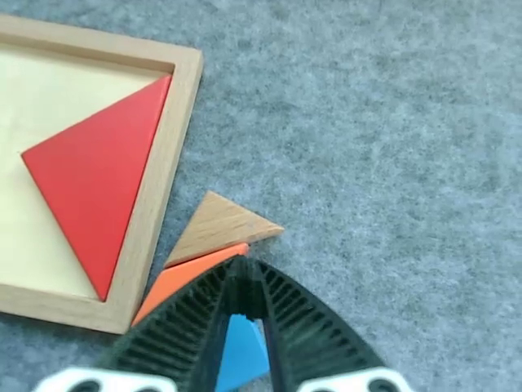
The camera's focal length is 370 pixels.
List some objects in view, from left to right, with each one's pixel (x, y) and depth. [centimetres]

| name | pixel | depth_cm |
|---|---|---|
| wooden tray | [53, 77] | 16.4 |
| red triangle block | [89, 174] | 14.5 |
| orange block | [171, 279] | 13.5 |
| wooden triangle block | [218, 223] | 14.2 |
| blue block | [245, 358] | 13.0 |

